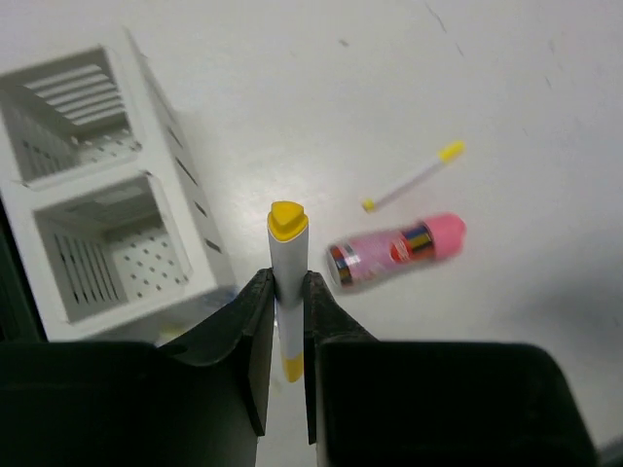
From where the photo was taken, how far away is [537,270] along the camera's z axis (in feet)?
1.282

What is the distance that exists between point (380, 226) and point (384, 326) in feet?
0.324

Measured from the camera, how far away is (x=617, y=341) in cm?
38.9

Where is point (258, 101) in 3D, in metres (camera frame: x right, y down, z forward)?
(-0.047, -0.138, 0.388)

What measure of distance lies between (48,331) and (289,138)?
263 mm

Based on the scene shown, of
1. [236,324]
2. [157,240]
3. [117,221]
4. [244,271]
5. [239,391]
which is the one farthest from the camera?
[244,271]

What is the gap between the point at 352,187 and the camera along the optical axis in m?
0.386

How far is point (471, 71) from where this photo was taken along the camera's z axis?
1.341 ft

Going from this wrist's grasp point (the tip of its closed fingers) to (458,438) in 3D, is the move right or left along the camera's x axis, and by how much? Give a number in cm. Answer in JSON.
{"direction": "right", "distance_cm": 1.7}

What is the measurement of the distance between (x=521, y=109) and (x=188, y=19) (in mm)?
365

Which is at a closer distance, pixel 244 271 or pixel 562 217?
pixel 244 271

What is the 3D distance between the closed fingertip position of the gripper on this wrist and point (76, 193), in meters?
0.170

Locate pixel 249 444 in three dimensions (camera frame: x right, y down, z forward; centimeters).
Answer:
(-1.2, 4.5, 8.2)

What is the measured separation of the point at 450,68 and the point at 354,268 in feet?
0.814

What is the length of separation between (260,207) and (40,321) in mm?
204

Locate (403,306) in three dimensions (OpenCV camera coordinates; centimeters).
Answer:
(9.8, 6.9, 37.7)

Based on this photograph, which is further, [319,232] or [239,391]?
[319,232]

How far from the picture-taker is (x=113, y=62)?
0.249 m

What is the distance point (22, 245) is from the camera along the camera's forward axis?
23.3 cm

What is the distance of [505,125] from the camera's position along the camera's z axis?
40.5cm

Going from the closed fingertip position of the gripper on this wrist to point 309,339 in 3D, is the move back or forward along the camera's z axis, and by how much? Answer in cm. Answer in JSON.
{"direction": "back", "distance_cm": 6.7}

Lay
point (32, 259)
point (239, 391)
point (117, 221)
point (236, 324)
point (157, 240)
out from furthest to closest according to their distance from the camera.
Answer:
point (157, 240), point (117, 221), point (32, 259), point (236, 324), point (239, 391)

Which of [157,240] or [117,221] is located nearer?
[117,221]

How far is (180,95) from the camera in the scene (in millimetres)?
383

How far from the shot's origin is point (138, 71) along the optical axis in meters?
0.251

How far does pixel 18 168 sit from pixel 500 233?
0.415 metres

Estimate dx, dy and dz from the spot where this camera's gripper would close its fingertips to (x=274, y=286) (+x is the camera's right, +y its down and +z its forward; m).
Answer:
(-0.006, 0.002, -0.006)
